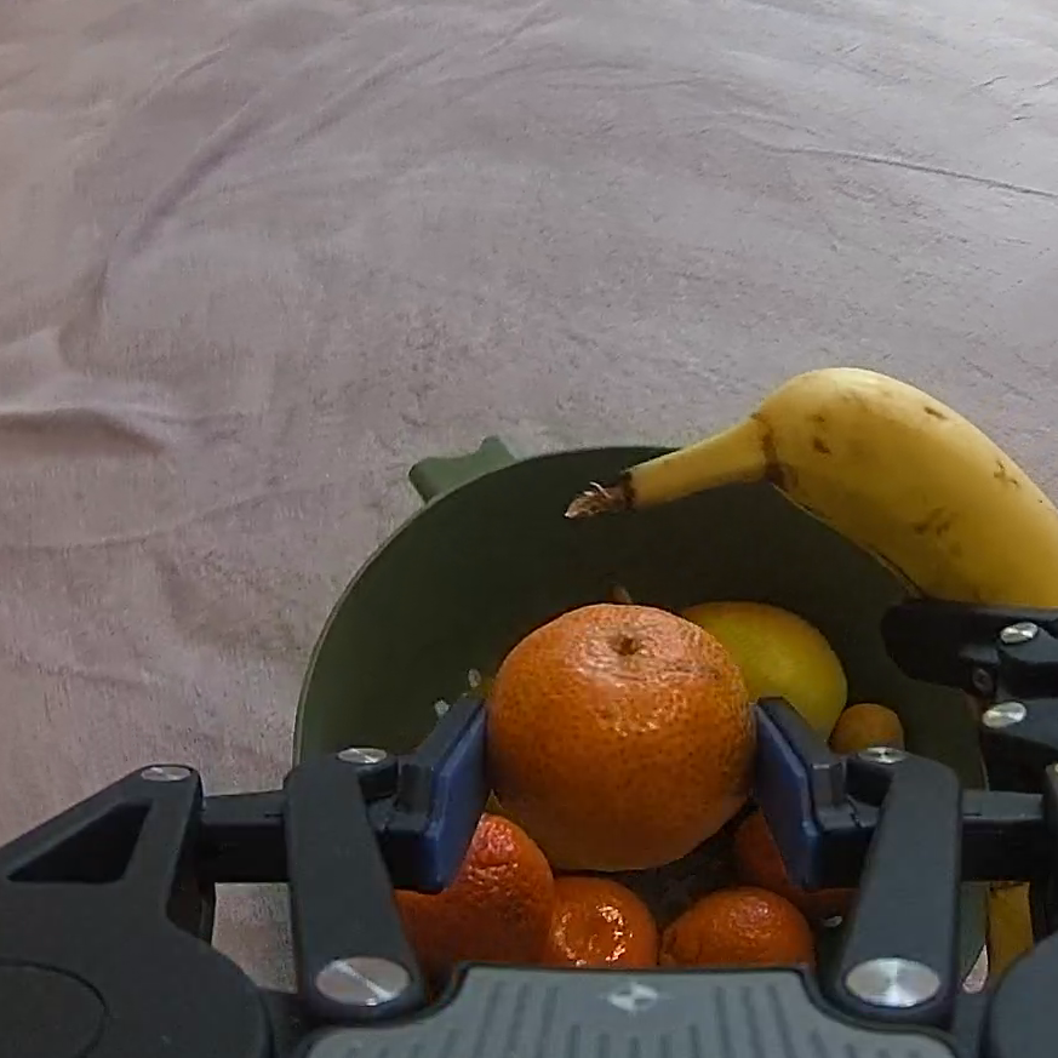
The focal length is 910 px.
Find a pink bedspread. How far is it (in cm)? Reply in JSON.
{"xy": [503, 119], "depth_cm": 53.7}
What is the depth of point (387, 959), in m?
0.065
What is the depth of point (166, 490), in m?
0.336
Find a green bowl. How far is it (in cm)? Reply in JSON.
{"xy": [503, 530], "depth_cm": 27.7}
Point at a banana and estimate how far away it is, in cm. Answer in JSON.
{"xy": [916, 484], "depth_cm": 18.0}
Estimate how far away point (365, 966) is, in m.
0.064
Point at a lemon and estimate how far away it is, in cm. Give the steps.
Location: (782, 657)
Endpoints: (685, 608), (847, 695)
Apparent size = sqrt((847 - 685)^2 + (695 - 608)^2) = 184 px
Actual size: about 5.9 cm
Depth = focal length * actual size / apparent size = 910 * 5.9 / 184 = 29.2 cm
